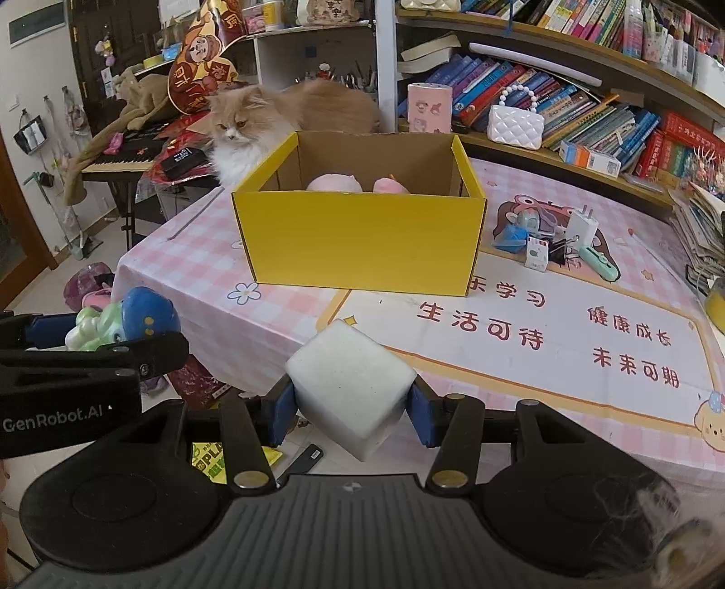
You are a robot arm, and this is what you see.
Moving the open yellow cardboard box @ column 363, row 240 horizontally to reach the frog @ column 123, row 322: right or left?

Left.

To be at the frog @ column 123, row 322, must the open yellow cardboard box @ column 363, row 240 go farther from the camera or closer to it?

Closer.

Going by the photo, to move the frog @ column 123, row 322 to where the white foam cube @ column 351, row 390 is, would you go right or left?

Right.

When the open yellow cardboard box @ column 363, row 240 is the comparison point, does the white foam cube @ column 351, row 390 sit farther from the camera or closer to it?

Closer.

